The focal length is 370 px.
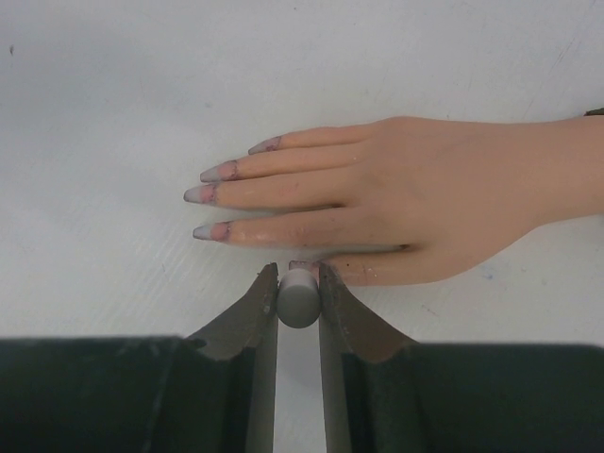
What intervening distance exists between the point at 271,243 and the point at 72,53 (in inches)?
7.08

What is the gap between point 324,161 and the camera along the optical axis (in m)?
0.184

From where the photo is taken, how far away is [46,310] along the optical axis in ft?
0.642

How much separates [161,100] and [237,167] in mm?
70

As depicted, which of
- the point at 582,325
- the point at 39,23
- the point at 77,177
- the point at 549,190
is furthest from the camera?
the point at 39,23

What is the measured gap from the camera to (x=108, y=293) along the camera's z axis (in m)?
0.197

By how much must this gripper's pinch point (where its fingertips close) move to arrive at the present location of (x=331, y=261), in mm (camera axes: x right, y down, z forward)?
(15, -2, 33)

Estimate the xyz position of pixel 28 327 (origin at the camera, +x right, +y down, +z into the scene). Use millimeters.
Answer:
(-146, 52, 194)

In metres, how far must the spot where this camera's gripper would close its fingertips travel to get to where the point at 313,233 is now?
0.031

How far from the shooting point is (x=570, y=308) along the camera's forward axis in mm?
188

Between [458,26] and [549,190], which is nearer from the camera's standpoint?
[549,190]

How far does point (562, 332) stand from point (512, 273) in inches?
1.48

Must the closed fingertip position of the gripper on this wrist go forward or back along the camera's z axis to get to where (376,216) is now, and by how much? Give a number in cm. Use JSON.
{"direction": "forward", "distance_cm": 2.0}

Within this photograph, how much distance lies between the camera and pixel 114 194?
0.681ft

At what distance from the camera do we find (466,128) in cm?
18.1

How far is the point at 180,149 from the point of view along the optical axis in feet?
0.694

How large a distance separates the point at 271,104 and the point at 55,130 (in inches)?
5.11

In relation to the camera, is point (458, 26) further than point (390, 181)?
Yes

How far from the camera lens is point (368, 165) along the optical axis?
0.176 m

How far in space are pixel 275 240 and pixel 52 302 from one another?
0.418 feet

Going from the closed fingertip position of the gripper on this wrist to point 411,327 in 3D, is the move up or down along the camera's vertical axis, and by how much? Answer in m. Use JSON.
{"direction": "down", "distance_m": 0.032}

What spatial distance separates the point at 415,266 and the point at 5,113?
25.4 cm

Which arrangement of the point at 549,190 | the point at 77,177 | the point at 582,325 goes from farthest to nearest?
the point at 77,177 > the point at 582,325 > the point at 549,190

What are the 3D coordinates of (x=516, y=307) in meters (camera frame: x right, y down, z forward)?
(0.110, 0.039, 0.189)

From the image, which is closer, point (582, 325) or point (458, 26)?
point (582, 325)

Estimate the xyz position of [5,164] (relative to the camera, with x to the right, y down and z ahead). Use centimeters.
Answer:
(-17.5, -3.9, 21.4)

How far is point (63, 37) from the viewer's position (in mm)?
230
